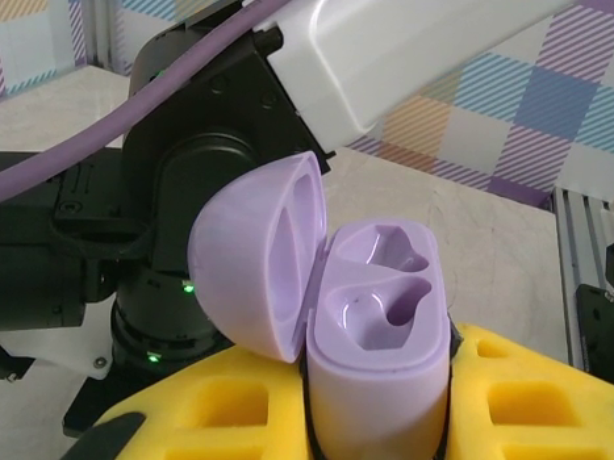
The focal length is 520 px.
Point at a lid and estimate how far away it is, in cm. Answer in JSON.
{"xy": [257, 239], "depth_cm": 6.8}
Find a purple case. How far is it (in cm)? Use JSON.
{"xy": [362, 297], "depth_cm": 7.7}
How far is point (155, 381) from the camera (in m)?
0.254
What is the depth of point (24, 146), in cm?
57.1
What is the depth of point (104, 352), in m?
0.263
